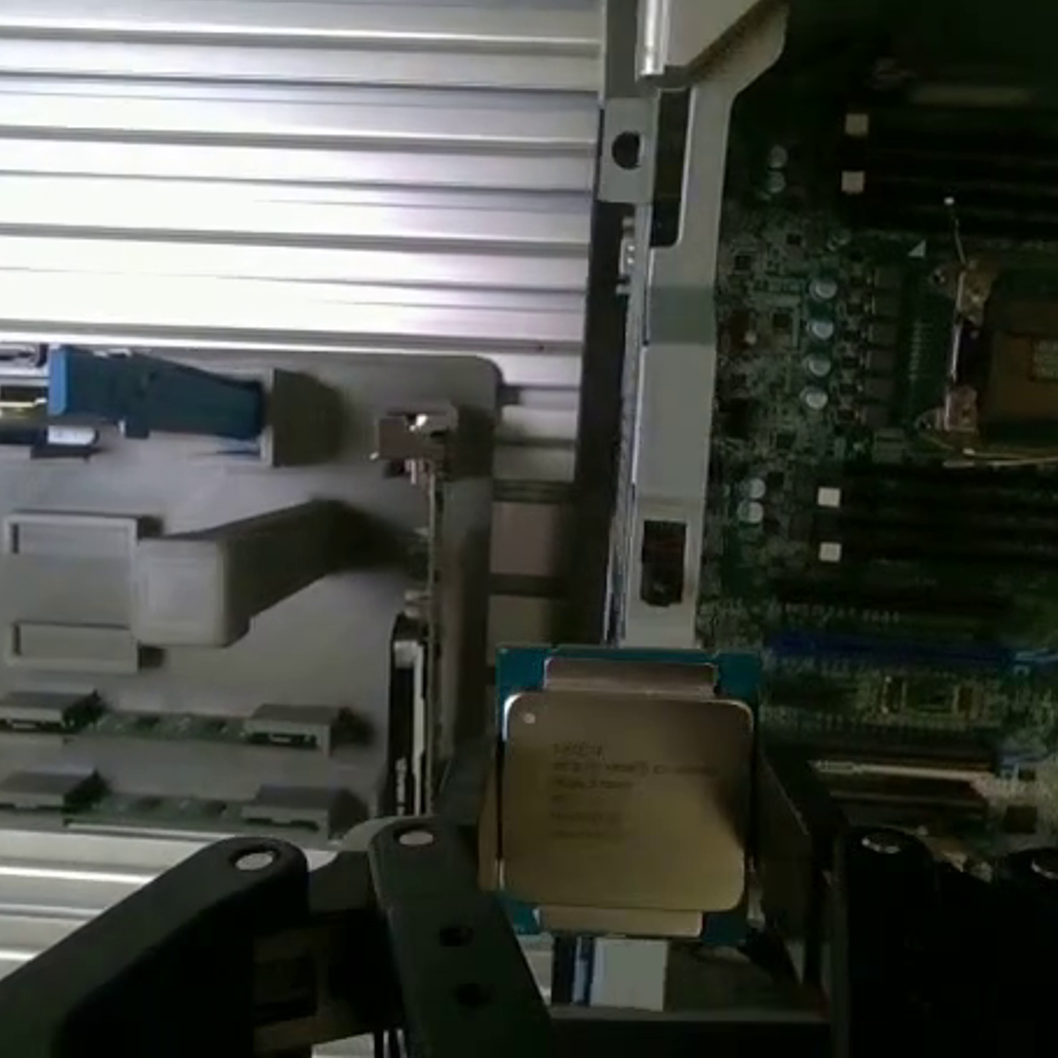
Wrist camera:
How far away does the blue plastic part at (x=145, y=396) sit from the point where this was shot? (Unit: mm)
approximately 254 millimetres

